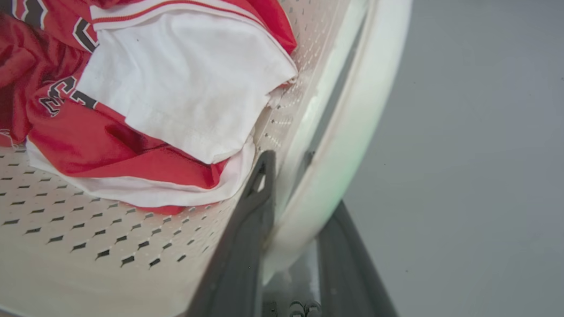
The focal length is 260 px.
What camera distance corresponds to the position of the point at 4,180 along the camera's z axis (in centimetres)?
18.7

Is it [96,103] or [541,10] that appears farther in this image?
[541,10]

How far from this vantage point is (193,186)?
20.2 cm

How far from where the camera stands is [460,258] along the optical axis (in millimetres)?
391

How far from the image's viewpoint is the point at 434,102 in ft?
1.33

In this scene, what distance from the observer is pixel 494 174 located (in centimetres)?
40.8

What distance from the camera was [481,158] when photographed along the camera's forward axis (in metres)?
0.41

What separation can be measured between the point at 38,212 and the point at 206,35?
168 millimetres

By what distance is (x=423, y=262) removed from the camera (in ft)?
1.27

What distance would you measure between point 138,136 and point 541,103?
58.6 centimetres

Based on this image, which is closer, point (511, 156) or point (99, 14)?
point (99, 14)

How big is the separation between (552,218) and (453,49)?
1.008 ft

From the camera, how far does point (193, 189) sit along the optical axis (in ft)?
0.67

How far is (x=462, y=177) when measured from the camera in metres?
0.40

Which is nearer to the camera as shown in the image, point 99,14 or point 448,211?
point 99,14

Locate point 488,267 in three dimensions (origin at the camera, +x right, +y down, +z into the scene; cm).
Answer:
(31.0, 16.3, 39.2)

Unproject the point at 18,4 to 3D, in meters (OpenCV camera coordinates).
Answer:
(-0.217, -0.126, 0.201)

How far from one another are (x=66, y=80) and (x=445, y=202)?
0.47 metres

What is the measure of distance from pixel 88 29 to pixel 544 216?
24.63 inches

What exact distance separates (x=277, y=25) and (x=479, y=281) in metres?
0.46

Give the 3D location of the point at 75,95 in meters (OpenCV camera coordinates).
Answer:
(-0.149, -0.045, 0.186)
